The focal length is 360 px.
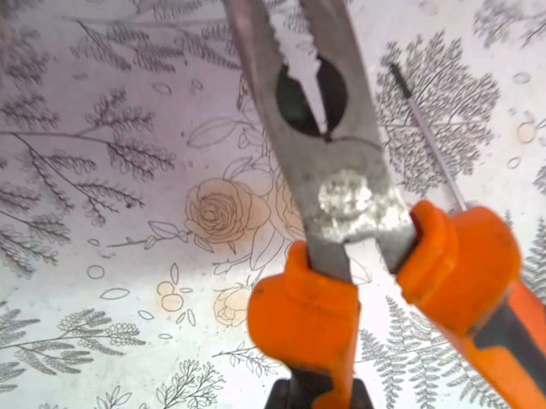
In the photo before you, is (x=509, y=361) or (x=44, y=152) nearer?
(x=509, y=361)

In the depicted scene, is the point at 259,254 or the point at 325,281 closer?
the point at 325,281

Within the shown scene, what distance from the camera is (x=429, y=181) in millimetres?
154

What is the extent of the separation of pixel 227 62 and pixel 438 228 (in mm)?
111

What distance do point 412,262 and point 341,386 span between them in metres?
0.026

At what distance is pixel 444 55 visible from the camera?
14.3 cm

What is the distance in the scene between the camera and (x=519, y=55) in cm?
14.3

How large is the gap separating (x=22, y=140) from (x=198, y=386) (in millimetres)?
119

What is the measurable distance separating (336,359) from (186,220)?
10.3 cm

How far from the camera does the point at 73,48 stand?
143mm

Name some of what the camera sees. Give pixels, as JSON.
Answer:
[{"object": "long-nose pliers", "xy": [319, 138]}]

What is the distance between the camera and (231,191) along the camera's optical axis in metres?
0.154

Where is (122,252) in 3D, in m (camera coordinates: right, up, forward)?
(-0.060, -0.018, 0.159)

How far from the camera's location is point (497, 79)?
0.477 feet

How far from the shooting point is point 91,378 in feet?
0.557

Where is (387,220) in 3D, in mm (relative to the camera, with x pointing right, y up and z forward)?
(21, -3, 62)

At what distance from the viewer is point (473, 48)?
0.468 feet

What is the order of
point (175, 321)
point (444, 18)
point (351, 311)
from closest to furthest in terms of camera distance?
1. point (351, 311)
2. point (444, 18)
3. point (175, 321)
